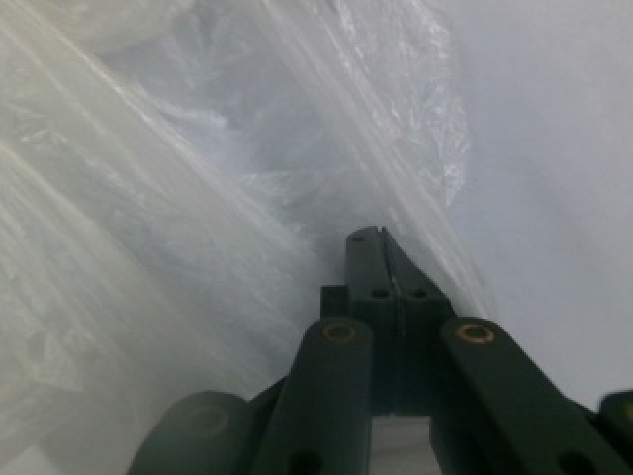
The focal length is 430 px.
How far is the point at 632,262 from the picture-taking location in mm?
128

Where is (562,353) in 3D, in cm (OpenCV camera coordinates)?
(7.2, 3.4, 12.1)

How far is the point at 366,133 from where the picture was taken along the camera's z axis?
107 mm

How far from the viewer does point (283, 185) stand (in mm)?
116

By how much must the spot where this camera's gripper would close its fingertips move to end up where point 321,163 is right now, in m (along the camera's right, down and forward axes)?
(-0.014, -0.026, 0.001)

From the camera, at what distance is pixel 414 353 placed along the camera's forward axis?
0.258 feet

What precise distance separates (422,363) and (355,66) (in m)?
0.072

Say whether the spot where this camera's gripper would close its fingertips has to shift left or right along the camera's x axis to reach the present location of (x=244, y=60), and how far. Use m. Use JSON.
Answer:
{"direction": "left", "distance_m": 0.033}

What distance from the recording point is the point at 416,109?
10.7 cm

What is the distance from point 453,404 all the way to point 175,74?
9.9cm

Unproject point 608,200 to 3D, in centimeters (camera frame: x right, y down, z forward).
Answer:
(9.1, -1.1, 12.8)

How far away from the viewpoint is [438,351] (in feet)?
0.237

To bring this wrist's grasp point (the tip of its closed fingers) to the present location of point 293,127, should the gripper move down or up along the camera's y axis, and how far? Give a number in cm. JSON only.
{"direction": "up", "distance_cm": 3.5}

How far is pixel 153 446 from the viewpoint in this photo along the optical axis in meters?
0.053

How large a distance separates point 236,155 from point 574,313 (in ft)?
0.352

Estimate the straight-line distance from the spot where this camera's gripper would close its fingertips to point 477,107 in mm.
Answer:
54

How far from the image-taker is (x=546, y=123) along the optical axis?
0.126 meters

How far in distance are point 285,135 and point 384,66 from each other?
3.1 centimetres

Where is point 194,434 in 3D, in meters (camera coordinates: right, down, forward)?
(-0.015, 0.025, 0.054)

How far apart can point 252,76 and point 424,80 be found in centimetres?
4.3

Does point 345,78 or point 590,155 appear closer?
point 345,78

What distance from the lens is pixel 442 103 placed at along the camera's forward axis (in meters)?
0.105
